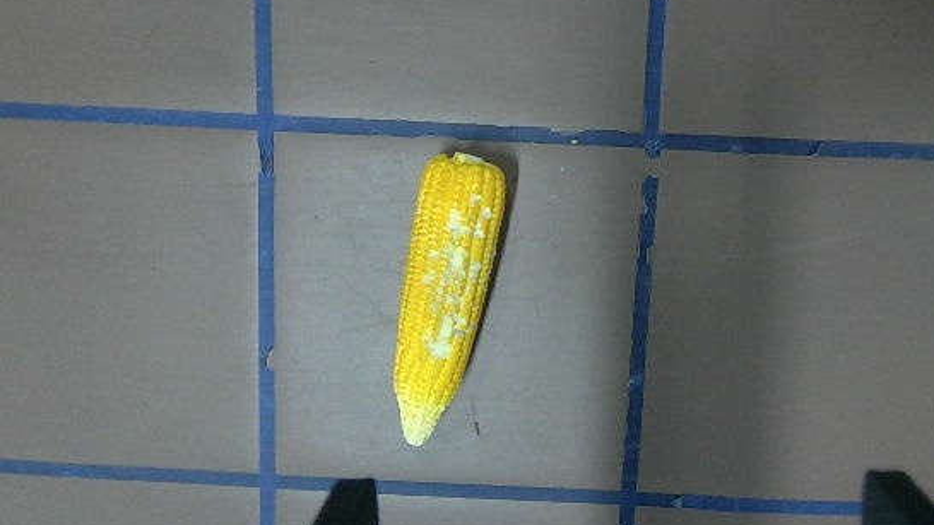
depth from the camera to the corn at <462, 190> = 45cm
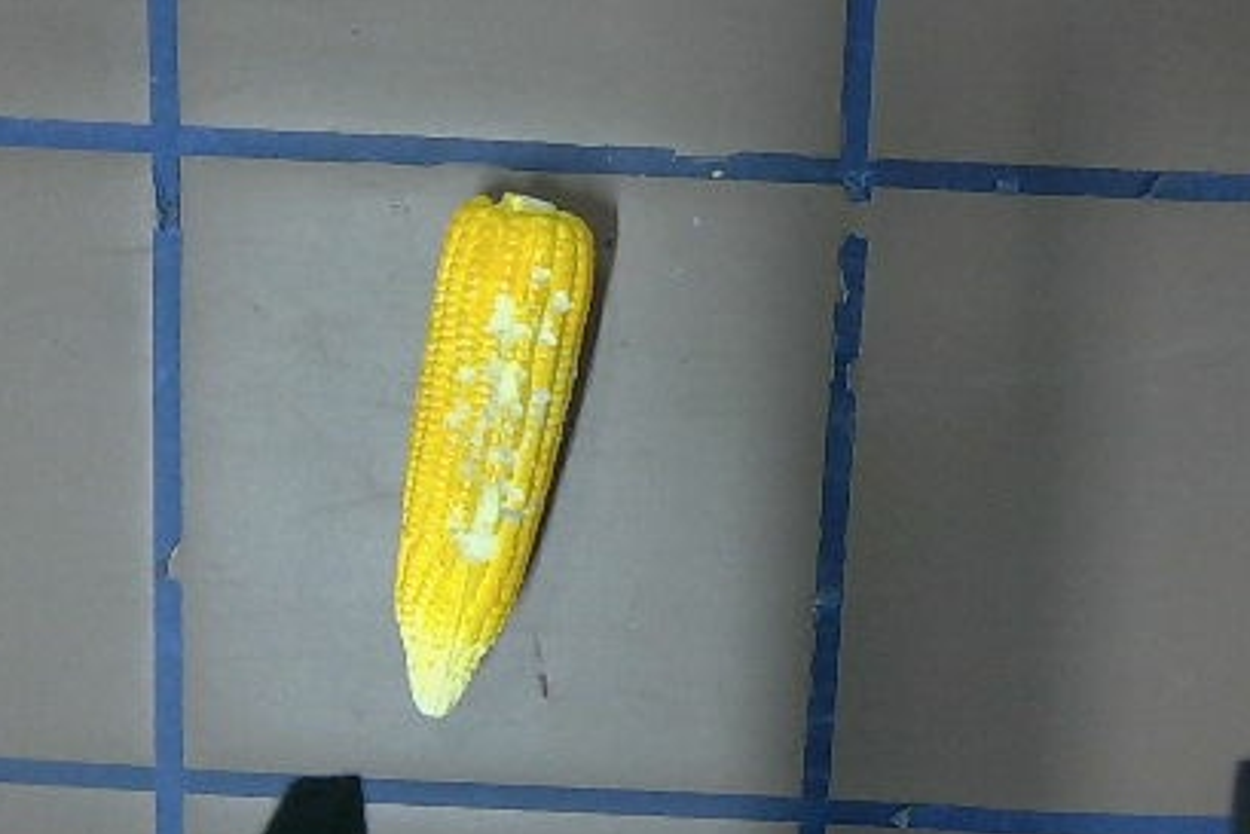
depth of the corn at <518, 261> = 45cm
